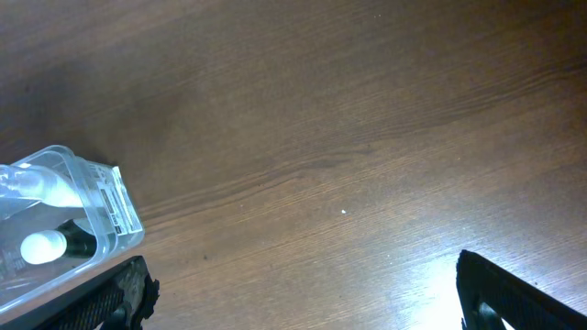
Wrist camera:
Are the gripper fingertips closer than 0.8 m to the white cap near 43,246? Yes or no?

yes

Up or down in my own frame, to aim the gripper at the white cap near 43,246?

down

